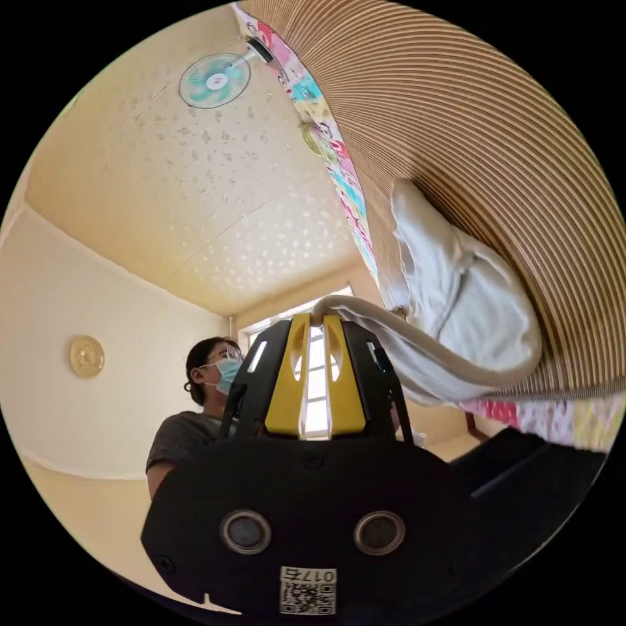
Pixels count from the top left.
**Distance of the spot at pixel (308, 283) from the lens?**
252.3cm

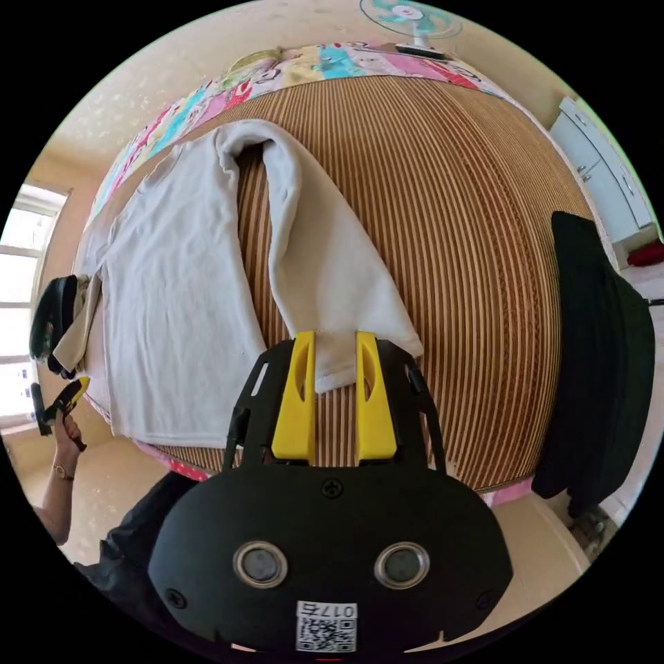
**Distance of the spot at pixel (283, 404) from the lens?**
7.5cm

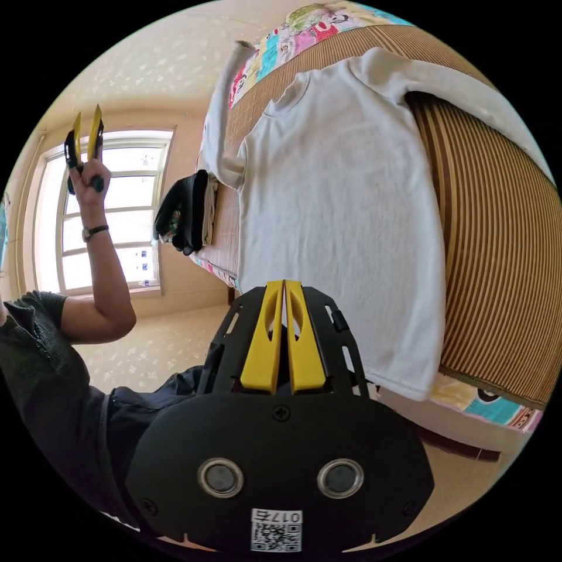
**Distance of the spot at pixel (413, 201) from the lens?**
14.9cm

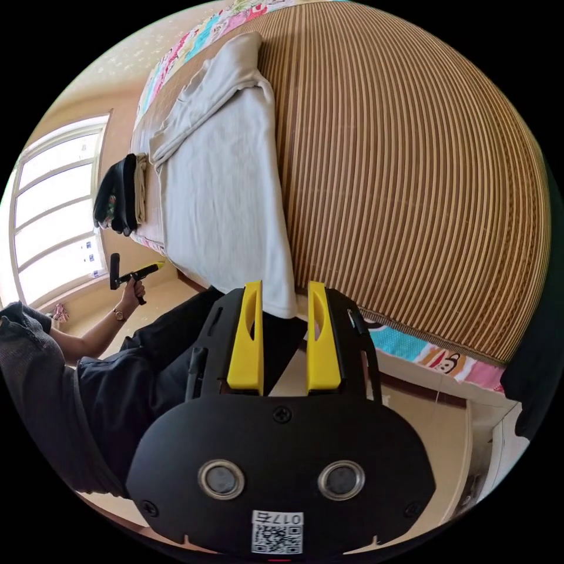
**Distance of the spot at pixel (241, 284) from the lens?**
31.2cm

